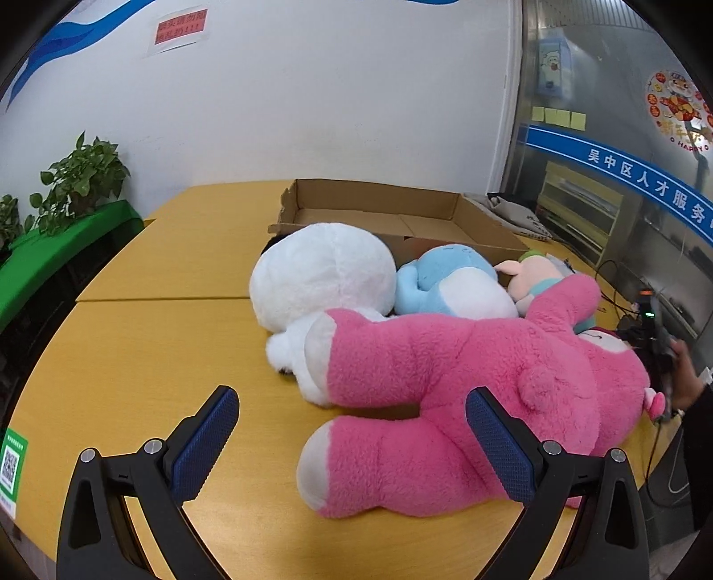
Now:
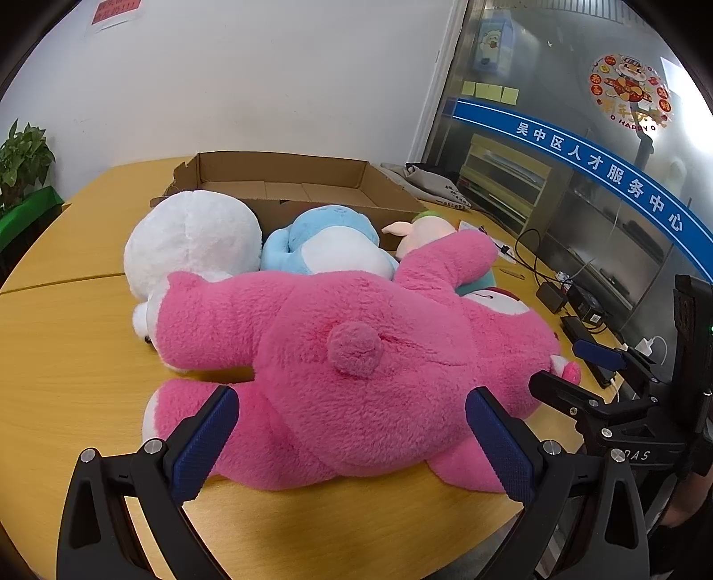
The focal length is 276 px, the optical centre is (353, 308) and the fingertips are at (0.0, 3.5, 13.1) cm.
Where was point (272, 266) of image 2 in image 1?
[409, 303]
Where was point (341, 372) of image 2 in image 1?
[529, 408]
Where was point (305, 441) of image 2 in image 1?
[482, 470]
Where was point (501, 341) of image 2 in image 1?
[611, 376]
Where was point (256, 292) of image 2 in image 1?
[436, 335]
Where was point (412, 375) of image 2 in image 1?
[567, 408]
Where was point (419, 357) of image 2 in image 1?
[569, 393]
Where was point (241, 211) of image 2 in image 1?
[384, 248]
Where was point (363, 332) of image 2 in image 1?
[546, 375]
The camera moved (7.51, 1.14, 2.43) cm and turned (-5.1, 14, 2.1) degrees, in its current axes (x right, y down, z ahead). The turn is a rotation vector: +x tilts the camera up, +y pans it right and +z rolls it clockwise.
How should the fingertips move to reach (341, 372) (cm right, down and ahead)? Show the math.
Same point in image 1: (529, 408)
Lens distortion: too large to triangulate
Depth by eye ≈ 13.1 cm
Right of the camera = (x - centre x) * depth / focal length = (341 - 353) * 13.1 / 276 = -0.6 cm
Down from the camera = (y - centre y) * depth / focal length = (372 - 308) * 13.1 / 276 = 3.0 cm
From the fingertips = (right, down, depth) - fingertips = (-0.6, 3.0, 13.1) - (0.0, 3.5, 13.1) = (-0.6, -0.5, 0.0) cm
Between the fingers? yes
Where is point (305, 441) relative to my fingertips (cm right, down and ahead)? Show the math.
Same point in image 1: (482, 470)
Lens distortion: too large to triangulate
Depth by eye ≈ 13.7 cm
Right of the camera ≈ -2.7 cm
Down from the camera ≈ 7.3 cm
From the fingertips = (right, down, depth) - fingertips = (-2.7, 7.3, 13.7) - (0.0, 3.5, 13.1) = (-2.7, 3.8, 0.6) cm
Between the fingers? no
